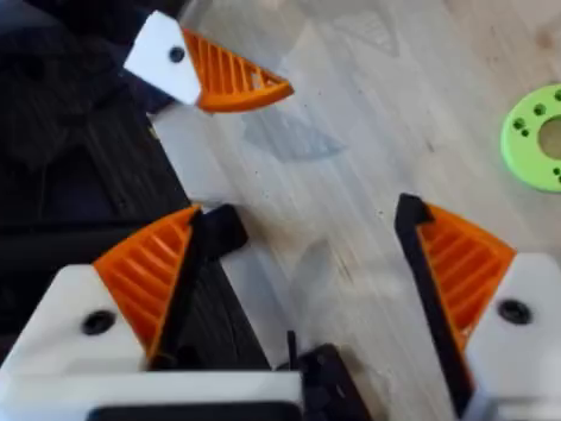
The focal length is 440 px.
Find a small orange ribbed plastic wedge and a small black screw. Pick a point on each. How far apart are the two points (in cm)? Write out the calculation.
Small orange ribbed plastic wedge: at (243, 88), depth: about 27.0 cm
Small black screw: at (515, 310), depth: about 12.5 cm
Gap across the image: about 14.1 cm
Depth gap = 27.0 - 12.5 = 14.5 cm
Distance = sqrt(gap across the image^2 + depth gap^2) = sqrt(14.1^2 + 14.5^2) = 20.2 cm
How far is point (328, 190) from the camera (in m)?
0.43
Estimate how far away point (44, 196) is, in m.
1.59
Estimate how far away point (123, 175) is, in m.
1.52
